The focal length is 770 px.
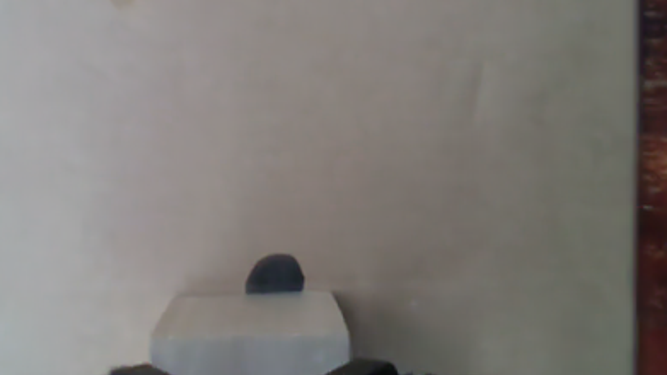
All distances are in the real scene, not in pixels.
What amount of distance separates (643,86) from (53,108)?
0.721 feet

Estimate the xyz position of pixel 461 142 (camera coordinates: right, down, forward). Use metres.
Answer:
(0.047, -0.017, 0.292)

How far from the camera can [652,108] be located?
0.981 ft

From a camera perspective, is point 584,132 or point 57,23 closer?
point 57,23

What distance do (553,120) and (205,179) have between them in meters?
0.13

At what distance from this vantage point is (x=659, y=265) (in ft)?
1.00

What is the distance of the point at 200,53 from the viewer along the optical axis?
28.1 centimetres

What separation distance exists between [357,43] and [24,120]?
0.13m

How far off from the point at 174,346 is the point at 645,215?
7.55 inches

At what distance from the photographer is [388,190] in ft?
0.95

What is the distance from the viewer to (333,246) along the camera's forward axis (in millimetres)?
291

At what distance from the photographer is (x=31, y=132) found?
278 mm

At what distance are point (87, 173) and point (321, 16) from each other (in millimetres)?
105

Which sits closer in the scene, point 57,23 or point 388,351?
point 57,23

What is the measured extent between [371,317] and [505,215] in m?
0.06

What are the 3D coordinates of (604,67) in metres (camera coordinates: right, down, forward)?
(0.100, -0.045, 0.294)

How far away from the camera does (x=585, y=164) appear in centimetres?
29.7

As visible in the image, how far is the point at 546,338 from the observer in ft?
0.99

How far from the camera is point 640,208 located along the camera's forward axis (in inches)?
11.87

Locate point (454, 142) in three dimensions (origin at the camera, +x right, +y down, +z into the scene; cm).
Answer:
(4.5, -1.7, 29.2)
